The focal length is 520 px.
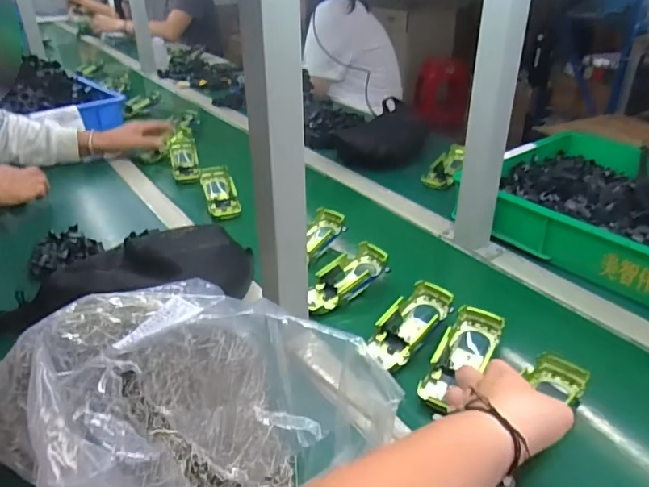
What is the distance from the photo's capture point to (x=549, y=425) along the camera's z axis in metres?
0.369

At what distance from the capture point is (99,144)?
3.596ft

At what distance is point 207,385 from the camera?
0.510 metres

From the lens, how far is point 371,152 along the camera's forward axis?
101.7 cm

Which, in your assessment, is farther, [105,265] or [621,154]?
[621,154]

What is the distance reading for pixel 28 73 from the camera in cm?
123.9

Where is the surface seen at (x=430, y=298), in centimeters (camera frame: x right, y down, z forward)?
(13.3, 6.9, 64.8)

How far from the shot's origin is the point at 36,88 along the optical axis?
48.51 inches

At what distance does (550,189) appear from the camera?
0.841 meters

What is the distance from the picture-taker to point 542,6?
209.7 centimetres

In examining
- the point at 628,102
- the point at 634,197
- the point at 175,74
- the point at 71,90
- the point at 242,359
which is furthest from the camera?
the point at 628,102

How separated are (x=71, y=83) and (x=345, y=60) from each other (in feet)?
2.548

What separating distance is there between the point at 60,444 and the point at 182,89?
150.7 cm

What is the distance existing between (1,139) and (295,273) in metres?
0.820

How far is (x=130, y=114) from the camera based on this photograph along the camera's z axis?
4.603 feet

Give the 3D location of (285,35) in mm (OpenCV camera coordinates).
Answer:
(-34, -181, 449)

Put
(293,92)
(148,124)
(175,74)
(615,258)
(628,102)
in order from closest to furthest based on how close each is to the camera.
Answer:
(293,92) < (615,258) < (148,124) < (175,74) < (628,102)

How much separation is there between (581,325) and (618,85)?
2.047m

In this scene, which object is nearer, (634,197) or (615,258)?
(615,258)

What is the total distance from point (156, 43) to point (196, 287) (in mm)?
1522

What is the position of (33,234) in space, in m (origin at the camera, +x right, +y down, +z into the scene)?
(-0.551, -0.018, 0.977)

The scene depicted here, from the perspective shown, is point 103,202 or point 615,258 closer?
point 615,258

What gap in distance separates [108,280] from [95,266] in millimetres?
42
